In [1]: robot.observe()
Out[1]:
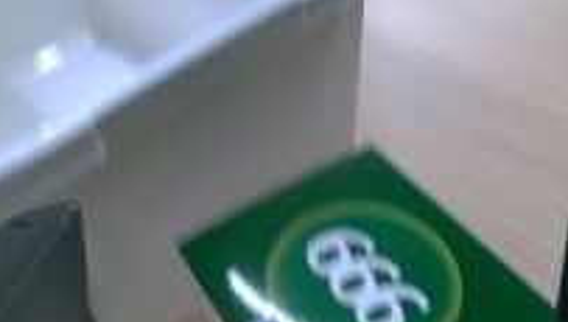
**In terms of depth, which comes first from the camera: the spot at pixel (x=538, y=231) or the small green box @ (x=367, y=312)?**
the small green box @ (x=367, y=312)

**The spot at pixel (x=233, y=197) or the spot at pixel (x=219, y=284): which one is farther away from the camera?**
the spot at pixel (x=233, y=197)

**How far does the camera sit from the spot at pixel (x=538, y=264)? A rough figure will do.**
around 25 centimetres

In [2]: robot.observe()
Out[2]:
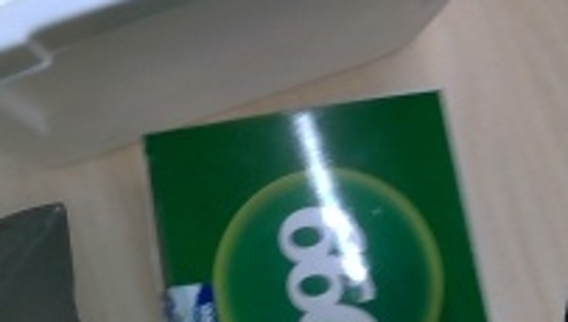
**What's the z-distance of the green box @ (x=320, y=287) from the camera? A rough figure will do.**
around 14 centimetres

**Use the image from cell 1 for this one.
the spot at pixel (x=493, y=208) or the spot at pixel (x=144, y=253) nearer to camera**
the spot at pixel (x=144, y=253)

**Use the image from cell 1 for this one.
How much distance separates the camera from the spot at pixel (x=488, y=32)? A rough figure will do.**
around 36 centimetres

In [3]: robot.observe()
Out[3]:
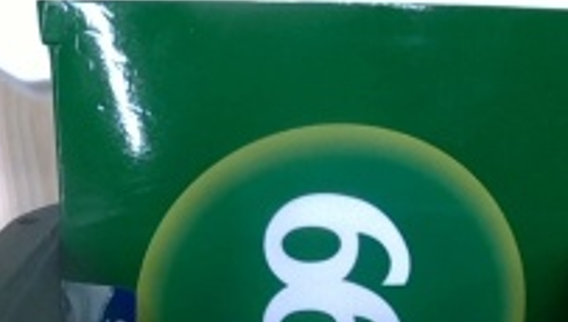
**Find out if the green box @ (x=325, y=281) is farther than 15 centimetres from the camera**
no

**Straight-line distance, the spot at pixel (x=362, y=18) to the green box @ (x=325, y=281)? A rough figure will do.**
around 4 centimetres

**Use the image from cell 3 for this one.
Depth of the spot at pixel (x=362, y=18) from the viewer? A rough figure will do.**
around 8 centimetres

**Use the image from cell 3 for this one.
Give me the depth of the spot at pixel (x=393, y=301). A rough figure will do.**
around 8 centimetres

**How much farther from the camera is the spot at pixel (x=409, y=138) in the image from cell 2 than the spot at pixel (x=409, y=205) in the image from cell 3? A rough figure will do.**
7 centimetres

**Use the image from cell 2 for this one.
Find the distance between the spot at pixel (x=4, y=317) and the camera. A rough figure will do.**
around 7 centimetres

